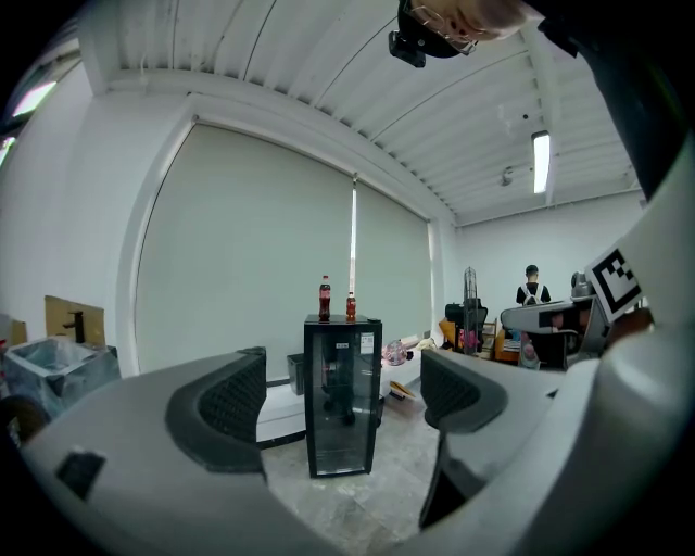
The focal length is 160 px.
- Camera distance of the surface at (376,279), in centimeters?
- 178.9 centimeters
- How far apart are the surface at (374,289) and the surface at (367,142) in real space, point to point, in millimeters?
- 1647 millimeters
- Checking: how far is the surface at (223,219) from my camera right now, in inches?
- 37.2 inches
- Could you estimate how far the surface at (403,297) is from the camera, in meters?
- 2.068 meters
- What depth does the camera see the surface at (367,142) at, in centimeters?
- 151.5 centimeters
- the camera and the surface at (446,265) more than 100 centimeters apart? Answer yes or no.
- yes
